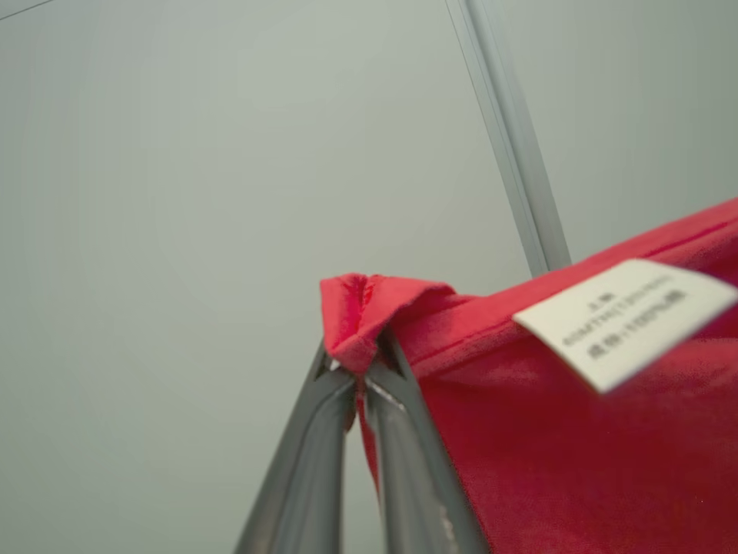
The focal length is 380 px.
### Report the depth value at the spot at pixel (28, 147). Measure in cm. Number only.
48

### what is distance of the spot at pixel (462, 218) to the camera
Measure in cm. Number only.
56

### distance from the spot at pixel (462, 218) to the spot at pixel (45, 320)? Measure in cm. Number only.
60

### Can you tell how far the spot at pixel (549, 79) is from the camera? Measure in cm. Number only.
55

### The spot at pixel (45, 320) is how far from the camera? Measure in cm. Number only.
49

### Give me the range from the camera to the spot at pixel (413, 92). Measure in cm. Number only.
54

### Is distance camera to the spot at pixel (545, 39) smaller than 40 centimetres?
no

